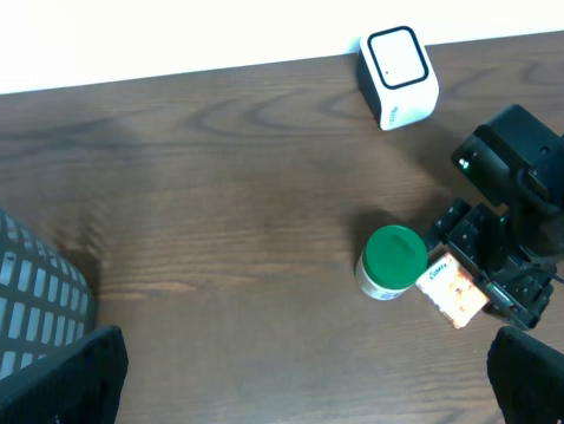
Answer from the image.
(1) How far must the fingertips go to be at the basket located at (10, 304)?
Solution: 297 mm
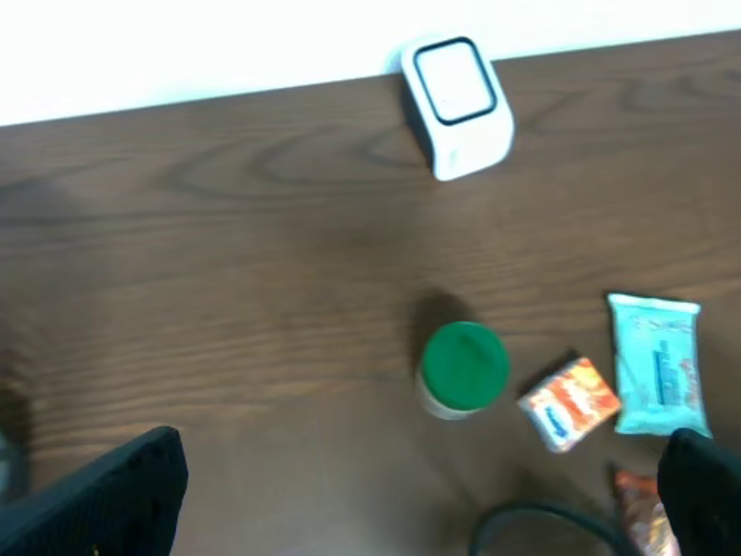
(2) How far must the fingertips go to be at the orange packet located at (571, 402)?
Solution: 371 mm
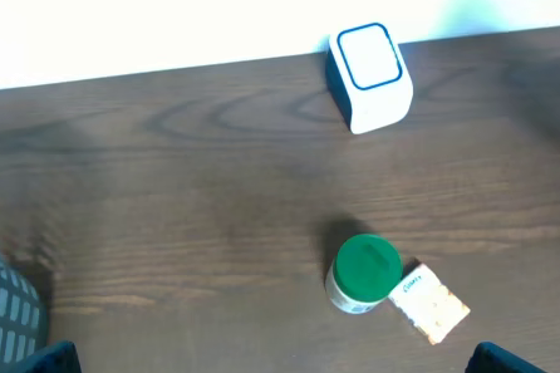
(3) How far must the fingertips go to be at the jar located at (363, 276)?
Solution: 325 mm
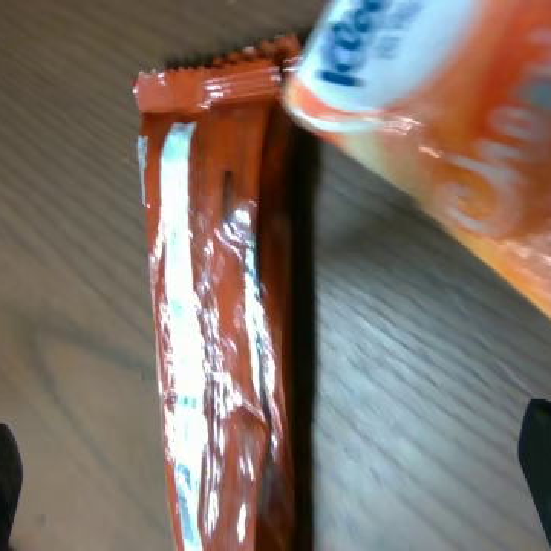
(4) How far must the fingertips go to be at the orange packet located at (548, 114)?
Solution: 75 mm
